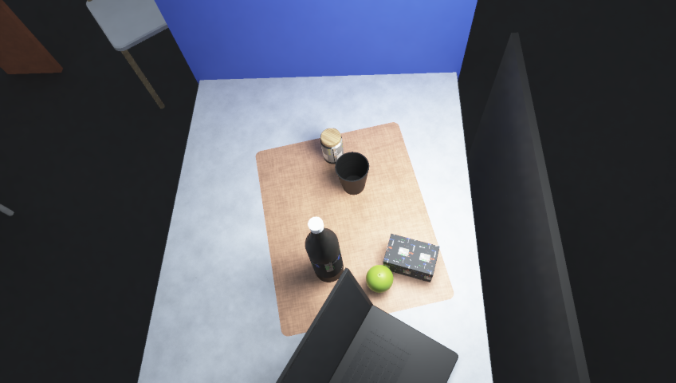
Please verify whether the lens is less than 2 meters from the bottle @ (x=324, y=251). Yes
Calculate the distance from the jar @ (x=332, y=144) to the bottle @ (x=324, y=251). Approximately 0.35 meters
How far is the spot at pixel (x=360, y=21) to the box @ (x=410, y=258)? Approximately 0.66 meters
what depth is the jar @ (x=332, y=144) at Approximately 1.23 meters
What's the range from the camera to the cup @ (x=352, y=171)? Approximately 1.28 meters
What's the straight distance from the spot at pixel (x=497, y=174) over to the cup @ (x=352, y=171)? Approximately 0.52 meters
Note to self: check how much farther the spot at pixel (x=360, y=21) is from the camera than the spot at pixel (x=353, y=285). Approximately 0.27 meters
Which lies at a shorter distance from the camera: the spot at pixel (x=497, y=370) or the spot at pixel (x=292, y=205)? The spot at pixel (x=292, y=205)
